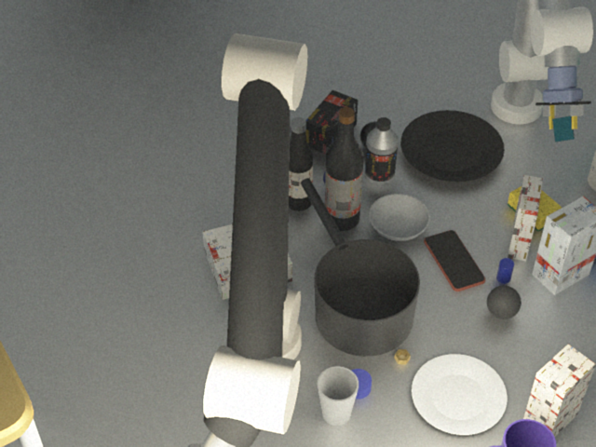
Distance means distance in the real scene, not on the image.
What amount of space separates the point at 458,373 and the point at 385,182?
1.667 ft

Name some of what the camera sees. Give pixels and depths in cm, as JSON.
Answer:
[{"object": "pot", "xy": [362, 291], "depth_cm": 212.2}, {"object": "bottle", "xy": [299, 166], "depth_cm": 217.2}]

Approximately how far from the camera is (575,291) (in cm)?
212.4

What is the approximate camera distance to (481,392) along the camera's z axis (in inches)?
77.21

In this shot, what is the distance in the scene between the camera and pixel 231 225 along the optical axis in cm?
216.5

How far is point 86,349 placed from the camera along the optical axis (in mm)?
2032

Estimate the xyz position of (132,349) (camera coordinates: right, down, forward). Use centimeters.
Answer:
(-31.8, 24.2, 203.2)

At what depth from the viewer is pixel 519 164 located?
2367 mm

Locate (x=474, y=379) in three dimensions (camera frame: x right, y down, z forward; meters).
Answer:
(0.330, 0.292, 1.980)

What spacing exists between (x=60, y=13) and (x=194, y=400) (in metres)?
1.248

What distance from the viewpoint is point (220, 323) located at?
2073 millimetres

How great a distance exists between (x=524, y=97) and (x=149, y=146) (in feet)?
2.838

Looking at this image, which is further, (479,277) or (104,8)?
(104,8)

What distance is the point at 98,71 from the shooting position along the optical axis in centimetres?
258.5

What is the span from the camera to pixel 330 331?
200.7 centimetres

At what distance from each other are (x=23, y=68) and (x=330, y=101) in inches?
30.63

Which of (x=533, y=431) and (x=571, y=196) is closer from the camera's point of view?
(x=533, y=431)

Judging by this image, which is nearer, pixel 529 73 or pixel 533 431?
pixel 533 431
